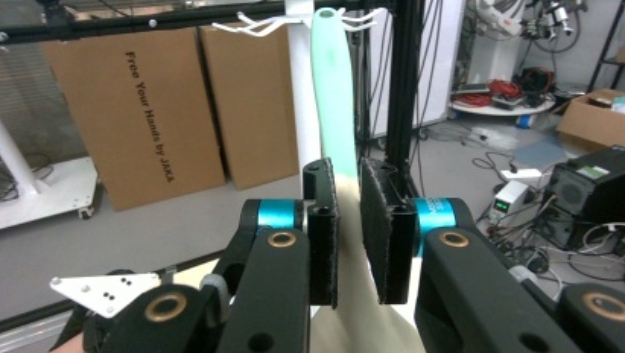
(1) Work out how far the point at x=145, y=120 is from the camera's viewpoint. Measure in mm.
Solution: 1663 millimetres
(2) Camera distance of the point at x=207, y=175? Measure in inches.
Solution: 76.6 inches
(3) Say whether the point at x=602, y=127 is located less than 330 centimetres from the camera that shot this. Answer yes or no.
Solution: yes
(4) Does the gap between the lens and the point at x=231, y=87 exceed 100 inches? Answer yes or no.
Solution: no
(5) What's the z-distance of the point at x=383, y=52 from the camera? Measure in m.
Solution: 1.749 metres
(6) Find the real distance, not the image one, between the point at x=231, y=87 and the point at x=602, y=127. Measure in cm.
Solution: 227.1 centimetres
